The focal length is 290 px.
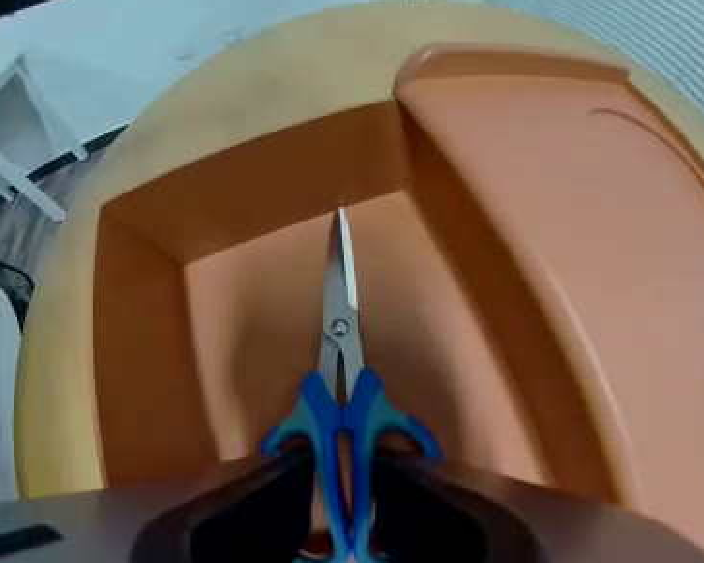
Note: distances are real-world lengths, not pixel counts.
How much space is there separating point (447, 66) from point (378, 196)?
0.068 m

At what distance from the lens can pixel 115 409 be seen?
0.072 m

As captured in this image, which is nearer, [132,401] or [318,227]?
[132,401]

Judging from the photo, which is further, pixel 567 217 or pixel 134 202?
pixel 134 202

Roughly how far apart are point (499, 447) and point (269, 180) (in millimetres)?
146

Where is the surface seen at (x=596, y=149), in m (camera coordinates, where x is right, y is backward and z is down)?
(0.086, -0.082, -0.049)

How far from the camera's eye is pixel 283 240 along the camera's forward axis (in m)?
0.145

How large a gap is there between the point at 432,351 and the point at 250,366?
80 millimetres

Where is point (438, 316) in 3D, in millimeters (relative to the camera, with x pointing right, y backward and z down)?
(37, -122, 15)

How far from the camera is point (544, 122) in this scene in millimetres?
87

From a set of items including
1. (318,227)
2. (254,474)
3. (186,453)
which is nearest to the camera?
(254,474)

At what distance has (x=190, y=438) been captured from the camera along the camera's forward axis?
4.02 inches

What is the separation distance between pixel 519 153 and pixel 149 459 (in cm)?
15.9

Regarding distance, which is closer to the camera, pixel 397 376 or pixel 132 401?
pixel 132 401

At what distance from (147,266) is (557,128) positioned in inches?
6.85

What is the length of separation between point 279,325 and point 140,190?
8.1 centimetres

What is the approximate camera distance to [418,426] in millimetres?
102

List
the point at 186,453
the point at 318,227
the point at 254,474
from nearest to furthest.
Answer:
the point at 254,474 < the point at 186,453 < the point at 318,227

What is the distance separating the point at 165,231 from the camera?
121 millimetres

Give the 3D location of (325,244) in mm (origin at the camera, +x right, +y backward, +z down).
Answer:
(-13, -142, -18)

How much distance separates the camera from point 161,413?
0.092 metres

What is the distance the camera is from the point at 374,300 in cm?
12.8

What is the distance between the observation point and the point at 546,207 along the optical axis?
0.072 meters
